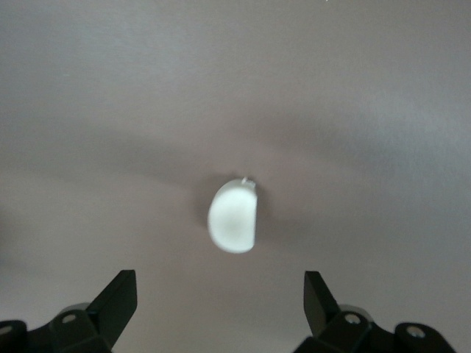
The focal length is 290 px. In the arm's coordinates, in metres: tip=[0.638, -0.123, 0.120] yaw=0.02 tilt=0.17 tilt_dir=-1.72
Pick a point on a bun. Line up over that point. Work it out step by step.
Bun: at (234, 218)
Going straight down, the gripper lands at: (228, 225)
Offset right in the picture ≈ 0.005 m
Offset up in the picture ≈ 0.006 m
Picture right, in the arm's axes = (cos(yaw), sin(yaw)) = (cos(0.02), sin(0.02)) = (1.000, 0.020)
Picture up, in the arm's axes = (-sin(yaw), cos(yaw)) = (-0.020, 1.000)
Move = offset right * picture right + offset up * picture up = 0.005 * (1.000, 0.020) + 0.006 * (-0.020, 1.000) = (0.005, 0.006) m
Target = tip + move = (0.638, -0.123) + (0.005, 0.006) = (0.643, -0.117) m
Distance to move = sqrt(0.005^2 + 0.006^2) = 0.008 m
Already lined up (within 0.02 m)? 0.008 < 0.02, so yes
